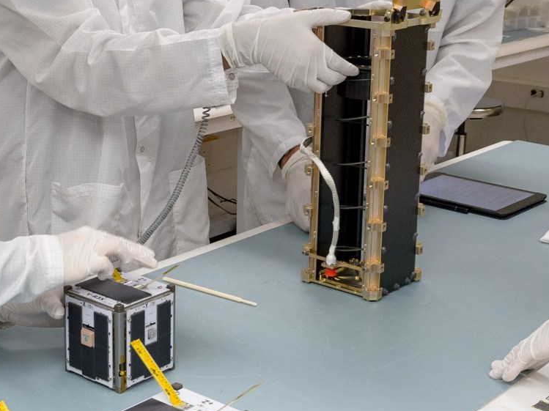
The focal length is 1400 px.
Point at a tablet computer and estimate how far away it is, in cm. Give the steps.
Location: (476, 195)
Edges: (421, 187), (544, 201)
Apparent span = sqrt((544 - 421)^2 + (201 - 187)^2) = 124 px
Physical span ≈ 19.8 cm
Distance = focal length * physical span / apparent span = 1400 * 19.8 / 124 = 223.5 cm
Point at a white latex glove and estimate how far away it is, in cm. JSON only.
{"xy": [75, 269], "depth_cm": 158.6}
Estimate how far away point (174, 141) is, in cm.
224.8
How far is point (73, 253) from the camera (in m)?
1.601
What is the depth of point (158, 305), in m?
1.571
